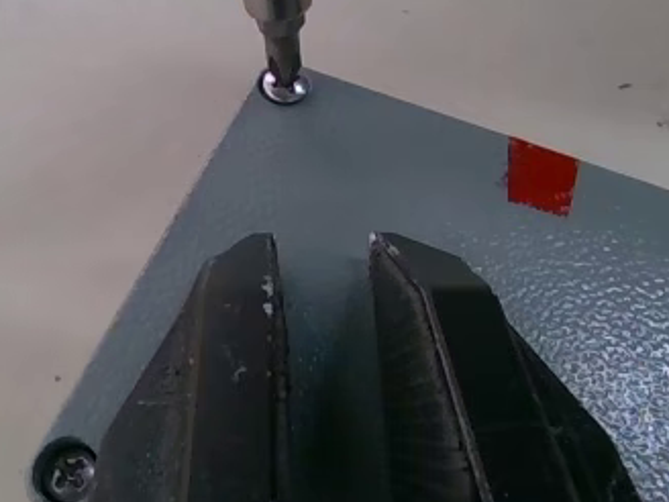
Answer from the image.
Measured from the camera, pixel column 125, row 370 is 3.7 in away.
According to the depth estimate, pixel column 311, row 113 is 4.5 in from the camera.
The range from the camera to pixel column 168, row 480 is 2.5 in.
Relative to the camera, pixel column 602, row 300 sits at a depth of 4.1 in.
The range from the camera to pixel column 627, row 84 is 7.6 in.
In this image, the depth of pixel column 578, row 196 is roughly 4.4 in.
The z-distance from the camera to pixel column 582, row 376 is 3.9 in.
